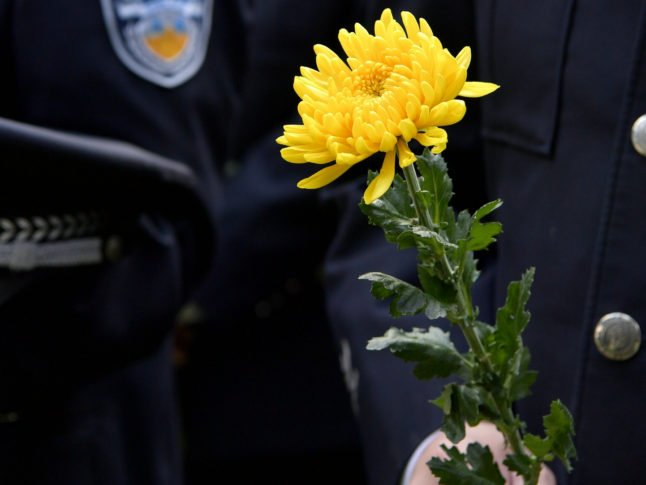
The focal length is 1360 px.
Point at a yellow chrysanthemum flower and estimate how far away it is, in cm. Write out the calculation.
Location: (377, 101)
Edges: (284, 158), (469, 47)
Apparent size = √((469 − 284)² + (158 − 47)²) = 216 px
Actual size ≈ 9.6 cm
Depth = focal length × actual size / apparent size = 1360 × 9.6 / 216 = 60.4 cm
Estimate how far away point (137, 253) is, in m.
1.10
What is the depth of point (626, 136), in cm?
83.9
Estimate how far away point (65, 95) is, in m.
1.05
